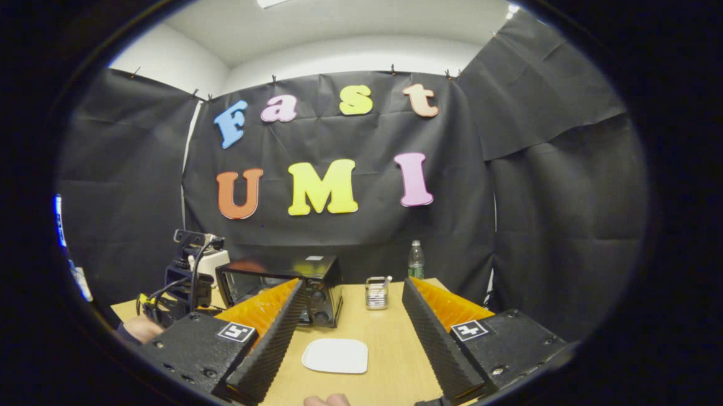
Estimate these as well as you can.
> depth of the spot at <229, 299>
~415 mm
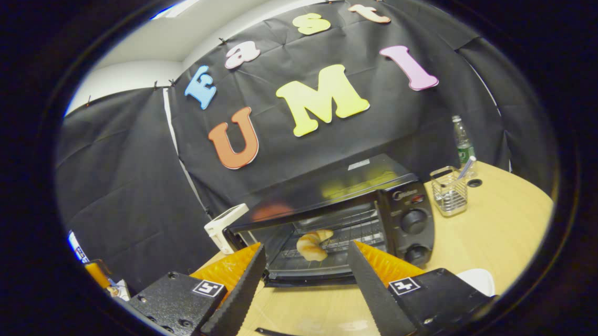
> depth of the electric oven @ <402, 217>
~172 mm
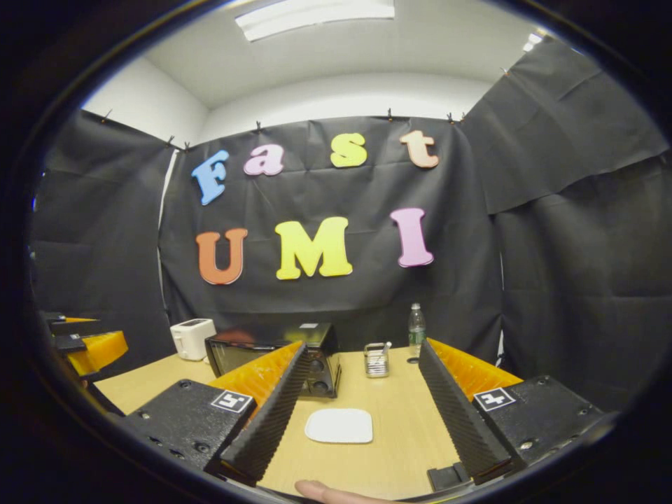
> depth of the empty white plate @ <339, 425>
~330 mm
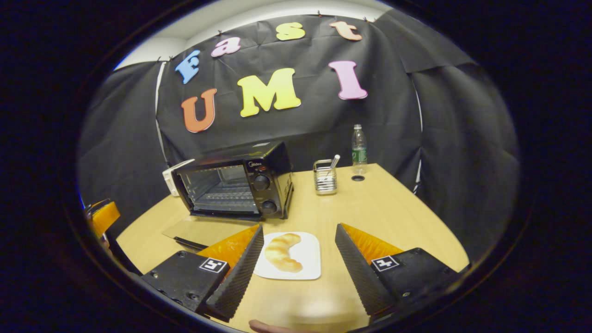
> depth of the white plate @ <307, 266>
~202 mm
